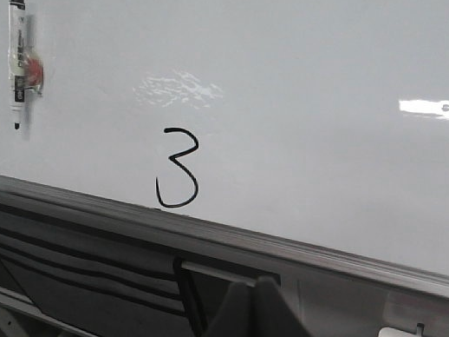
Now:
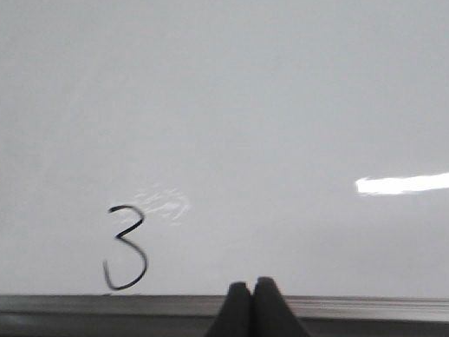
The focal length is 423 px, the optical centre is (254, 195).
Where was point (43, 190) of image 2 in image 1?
[100, 95]
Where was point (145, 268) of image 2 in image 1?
[195, 193]
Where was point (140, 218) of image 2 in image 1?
[195, 144]
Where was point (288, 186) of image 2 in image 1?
[353, 143]
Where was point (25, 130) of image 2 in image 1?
[83, 26]
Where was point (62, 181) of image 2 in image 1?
[119, 90]
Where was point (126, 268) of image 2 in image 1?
[177, 189]
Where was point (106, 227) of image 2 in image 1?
[159, 146]
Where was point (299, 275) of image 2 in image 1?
[346, 233]
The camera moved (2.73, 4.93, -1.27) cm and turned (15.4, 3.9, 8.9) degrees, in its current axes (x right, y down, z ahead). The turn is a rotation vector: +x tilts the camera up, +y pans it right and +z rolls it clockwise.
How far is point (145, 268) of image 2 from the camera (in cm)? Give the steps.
Match in image 1: (195, 193)
Lens distortion: small
Without the rotation = (195, 193) rotated by (-15.4, -3.9, -8.9) degrees = (172, 322)
Disparity in y = 322 − 268 = 54 px
Pixels from centre = 322 − 195 = 127 px
Depth = (focal length × move down − pixels from centre × move ahead) / disparity = (423 × 4.93 − 127 × (-1.27)) / 54 = (2085.39 − (-161.29)) / 54 = 2246.68 / 54 = 41.6 cm
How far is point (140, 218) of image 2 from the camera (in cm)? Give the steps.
Match in image 1: (195, 144)
Lens distortion: small
Without the rotation = (195, 144) rotated by (-15.4, -3.9, -8.9) degrees = (166, 270)
Disparity in y = 270 − 218 = 52 px
Pixels from centre = 270 − 195 = 75 px
Depth = (focal length × move down − pixels from centre × move ahead) / disparity = (423 × 4.93 − 75 × (-1.27)) / 52 = (2085.39 − (-95.25)) / 52 = 2180.64 / 52 = 41.9 cm
